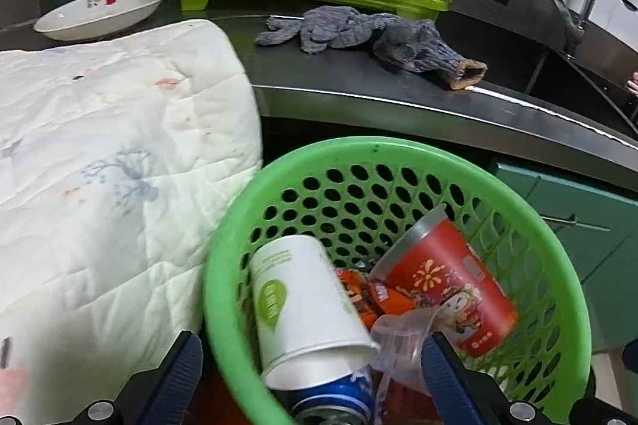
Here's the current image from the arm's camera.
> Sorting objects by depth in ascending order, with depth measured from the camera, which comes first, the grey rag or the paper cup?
the paper cup
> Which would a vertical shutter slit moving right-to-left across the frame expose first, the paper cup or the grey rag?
the grey rag
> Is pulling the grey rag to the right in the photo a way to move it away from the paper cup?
yes
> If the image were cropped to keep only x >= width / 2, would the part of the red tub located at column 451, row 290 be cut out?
no
